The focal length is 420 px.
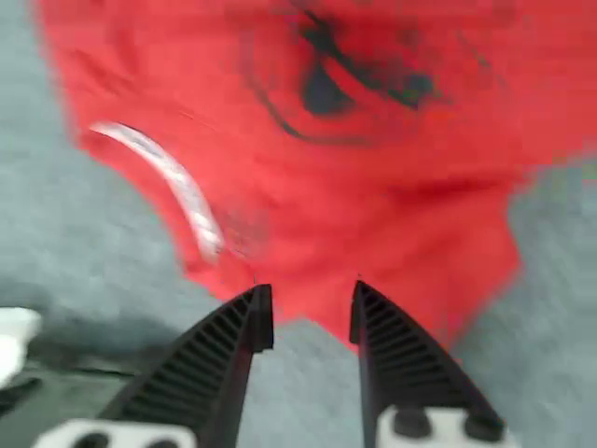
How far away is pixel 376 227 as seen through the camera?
0.810ft

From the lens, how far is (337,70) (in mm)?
242

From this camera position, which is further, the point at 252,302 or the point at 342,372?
the point at 342,372

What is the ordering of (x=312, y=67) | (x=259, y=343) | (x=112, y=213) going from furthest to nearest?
(x=112, y=213) → (x=312, y=67) → (x=259, y=343)

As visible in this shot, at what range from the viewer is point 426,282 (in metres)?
0.246

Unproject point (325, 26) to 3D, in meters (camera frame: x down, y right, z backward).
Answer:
(-0.113, 0.016, -0.240)

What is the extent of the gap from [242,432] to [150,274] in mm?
118

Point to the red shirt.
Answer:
(355, 168)

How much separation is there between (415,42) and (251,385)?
228mm

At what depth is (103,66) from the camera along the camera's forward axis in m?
0.260

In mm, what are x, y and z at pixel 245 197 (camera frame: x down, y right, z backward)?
(-17, -31, -256)

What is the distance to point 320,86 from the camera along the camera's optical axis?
0.244 m

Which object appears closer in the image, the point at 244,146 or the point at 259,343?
the point at 259,343

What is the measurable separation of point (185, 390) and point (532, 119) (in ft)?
0.750

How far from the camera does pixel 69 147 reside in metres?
0.268

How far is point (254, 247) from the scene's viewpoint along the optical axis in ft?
0.848

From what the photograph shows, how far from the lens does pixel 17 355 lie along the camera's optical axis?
9.87 inches

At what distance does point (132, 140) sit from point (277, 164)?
3.63 inches
